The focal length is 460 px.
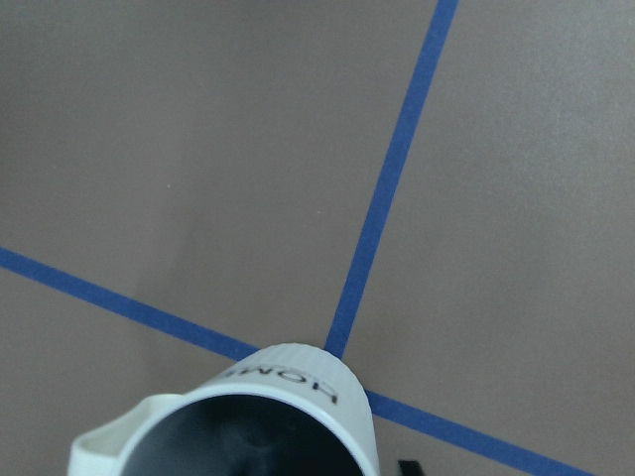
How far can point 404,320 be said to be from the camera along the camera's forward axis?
223 millimetres

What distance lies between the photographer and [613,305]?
21.5cm

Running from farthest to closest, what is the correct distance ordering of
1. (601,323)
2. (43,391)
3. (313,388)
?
1. (43,391)
2. (601,323)
3. (313,388)

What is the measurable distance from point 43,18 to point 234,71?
0.11 meters

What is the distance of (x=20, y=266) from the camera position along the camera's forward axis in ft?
0.80

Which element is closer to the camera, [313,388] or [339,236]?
[313,388]

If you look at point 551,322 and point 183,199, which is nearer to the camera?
point 551,322

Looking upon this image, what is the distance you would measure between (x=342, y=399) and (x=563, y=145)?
161 millimetres

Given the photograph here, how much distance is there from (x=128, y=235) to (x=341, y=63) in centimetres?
14.1

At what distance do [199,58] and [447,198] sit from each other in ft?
0.49

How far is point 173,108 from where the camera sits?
242 mm

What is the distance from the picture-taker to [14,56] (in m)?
0.25

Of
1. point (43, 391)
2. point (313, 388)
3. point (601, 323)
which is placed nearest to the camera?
point (313, 388)

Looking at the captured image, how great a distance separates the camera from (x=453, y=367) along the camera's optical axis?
21.9 cm

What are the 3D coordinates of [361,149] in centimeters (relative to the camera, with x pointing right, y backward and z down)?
(2.2, -23.1, -4.4)

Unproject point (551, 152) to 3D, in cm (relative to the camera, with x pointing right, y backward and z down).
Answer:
(11.3, -22.2, -4.1)

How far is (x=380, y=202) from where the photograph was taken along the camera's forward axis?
0.750ft

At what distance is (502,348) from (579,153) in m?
0.10

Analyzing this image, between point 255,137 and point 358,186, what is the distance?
59 mm

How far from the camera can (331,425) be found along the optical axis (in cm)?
13.2

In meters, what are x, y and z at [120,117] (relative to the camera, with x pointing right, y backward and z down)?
(-0.105, -0.244, -0.063)

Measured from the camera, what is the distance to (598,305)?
0.706 feet
